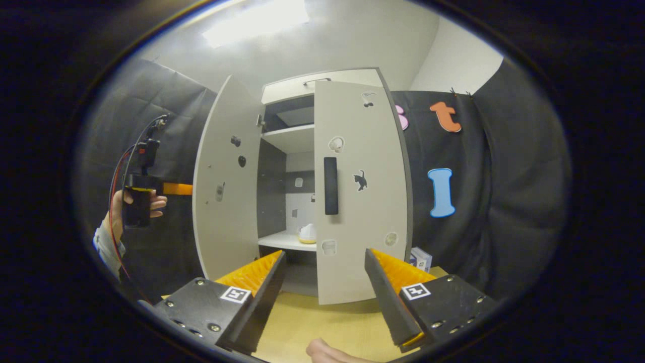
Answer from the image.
How far off is point (296,131) from whoever took this picture? Measure in meters. Reply in plain English. Answer: Looking through the camera, point (296,131) is about 0.573 metres away.
Estimate how far from the lens the shoe cabinet at (297,131) is. Measure in meters. Reply in plain English. Answer: The camera sees the shoe cabinet at (297,131) at a depth of 0.569 metres.
Is point (249,236) located more distant from the camera compared to point (412,248)? Answer: no
Find the depth of point (411,87). Measure in meters. Reply in plain English. Answer: The camera sees point (411,87) at a depth of 1.675 metres.
How much is the distance from point (412,248) to the shoe cabinet at (297,131)? Measure in meters. Reply in plain English. Answer: From point (412,248) to the shoe cabinet at (297,131) it is 0.740 metres.
Does point (291,66) or point (406,225) sit farther from the camera? Reply in plain English. Answer: Seen from the camera, of point (291,66) and point (406,225) the further one is point (291,66).
